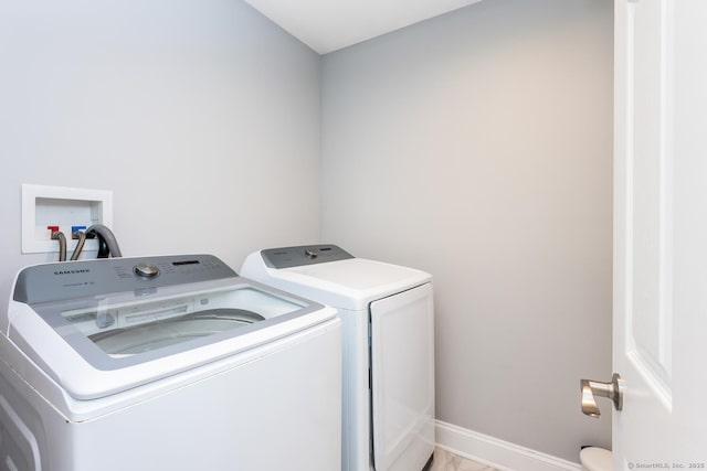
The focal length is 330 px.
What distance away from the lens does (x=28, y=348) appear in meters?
0.69

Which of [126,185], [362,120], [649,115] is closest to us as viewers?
[649,115]

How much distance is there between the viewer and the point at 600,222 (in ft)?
5.09

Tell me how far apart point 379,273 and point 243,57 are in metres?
1.41

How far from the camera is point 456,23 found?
1.90 m

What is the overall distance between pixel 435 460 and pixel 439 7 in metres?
2.61

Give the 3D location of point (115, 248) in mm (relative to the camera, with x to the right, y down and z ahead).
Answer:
(-864, 48, 1183)

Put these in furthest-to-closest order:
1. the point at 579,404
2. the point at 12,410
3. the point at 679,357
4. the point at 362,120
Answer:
the point at 362,120 > the point at 579,404 > the point at 12,410 > the point at 679,357

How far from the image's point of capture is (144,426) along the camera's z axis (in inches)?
23.3

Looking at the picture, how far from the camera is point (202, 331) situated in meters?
1.10

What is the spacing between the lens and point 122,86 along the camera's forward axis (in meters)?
1.33

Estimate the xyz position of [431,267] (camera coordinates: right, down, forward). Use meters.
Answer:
(0.48, 0.20, 2.01)

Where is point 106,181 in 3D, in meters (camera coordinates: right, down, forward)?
(-0.99, -0.22, 1.30)

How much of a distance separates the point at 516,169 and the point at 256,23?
1689 mm

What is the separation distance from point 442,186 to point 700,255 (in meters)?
1.61

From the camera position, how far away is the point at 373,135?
2.21 m

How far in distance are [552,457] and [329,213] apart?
1922mm

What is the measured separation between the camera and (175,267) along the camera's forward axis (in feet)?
4.04

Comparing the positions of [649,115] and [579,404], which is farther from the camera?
[579,404]

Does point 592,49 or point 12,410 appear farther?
point 592,49

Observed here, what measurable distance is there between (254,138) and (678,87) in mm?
1812

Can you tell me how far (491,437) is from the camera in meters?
1.84

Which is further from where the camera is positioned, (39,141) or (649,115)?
(39,141)
